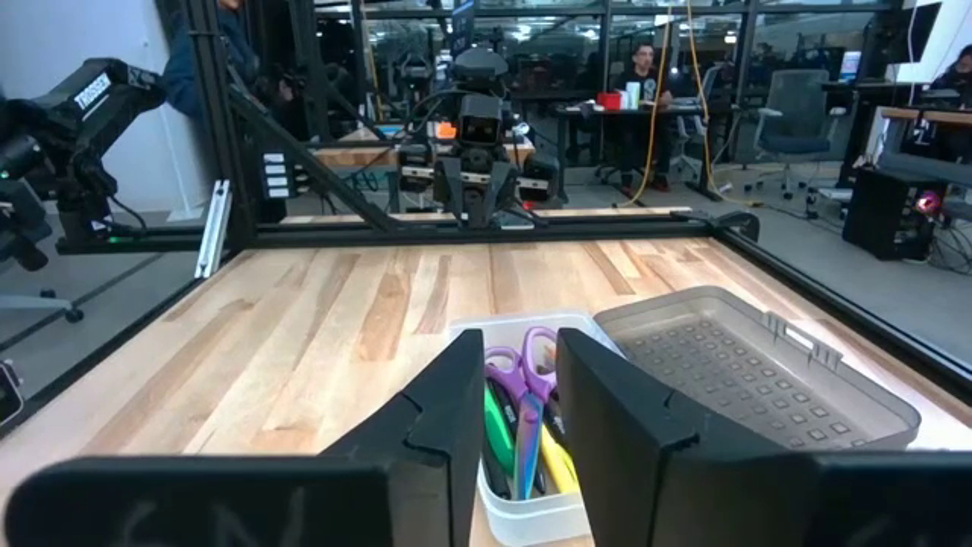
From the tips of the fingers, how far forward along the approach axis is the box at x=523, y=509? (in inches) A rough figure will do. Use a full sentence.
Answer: In the pointing direction, the distance still to close between the jaws and the box at x=523, y=509 is 5 inches.
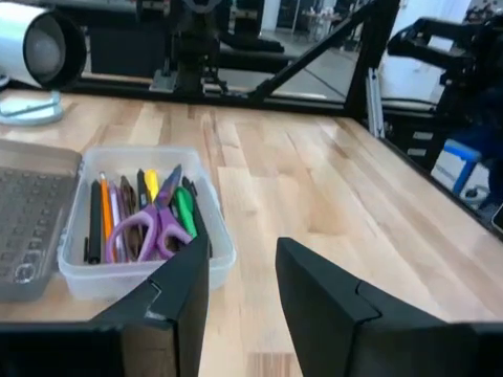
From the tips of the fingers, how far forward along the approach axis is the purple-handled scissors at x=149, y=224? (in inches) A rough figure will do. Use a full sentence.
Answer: In the pointing direction, the distance still to close between the jaws and the purple-handled scissors at x=149, y=224 is 7 inches.
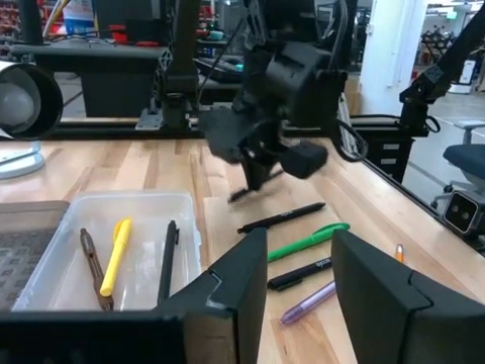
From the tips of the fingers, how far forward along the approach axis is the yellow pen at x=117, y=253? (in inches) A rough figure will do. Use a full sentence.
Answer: In the pointing direction, the distance still to close between the jaws and the yellow pen at x=117, y=253 is 8 inches.
